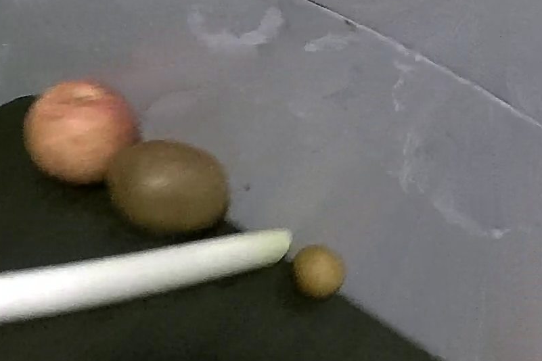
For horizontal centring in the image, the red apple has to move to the right.
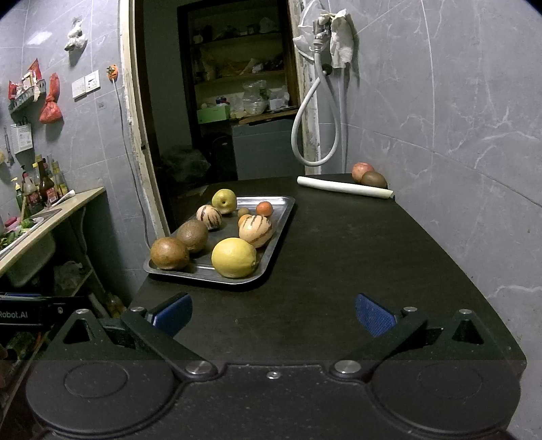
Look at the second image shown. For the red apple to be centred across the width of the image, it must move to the left.
